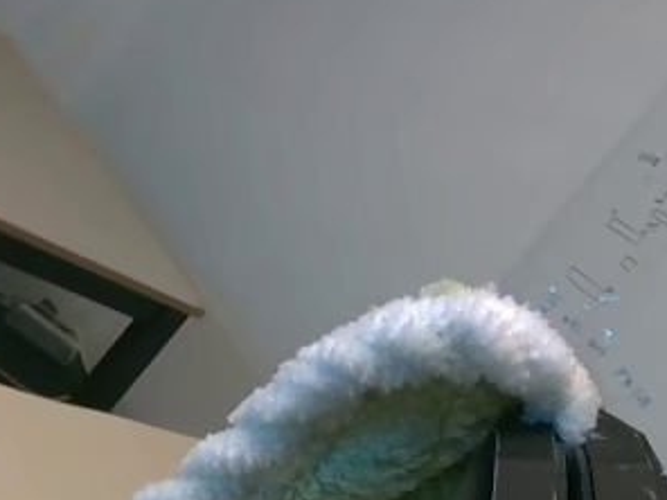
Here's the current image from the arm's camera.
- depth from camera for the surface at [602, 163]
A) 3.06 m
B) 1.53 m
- B)
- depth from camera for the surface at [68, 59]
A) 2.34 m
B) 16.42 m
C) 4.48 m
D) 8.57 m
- A)
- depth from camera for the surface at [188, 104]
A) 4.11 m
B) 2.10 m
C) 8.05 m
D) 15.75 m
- B)
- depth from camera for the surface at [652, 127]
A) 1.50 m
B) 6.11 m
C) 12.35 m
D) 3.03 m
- A)
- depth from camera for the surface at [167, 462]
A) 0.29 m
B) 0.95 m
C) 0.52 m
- B)
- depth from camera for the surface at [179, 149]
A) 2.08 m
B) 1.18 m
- A)
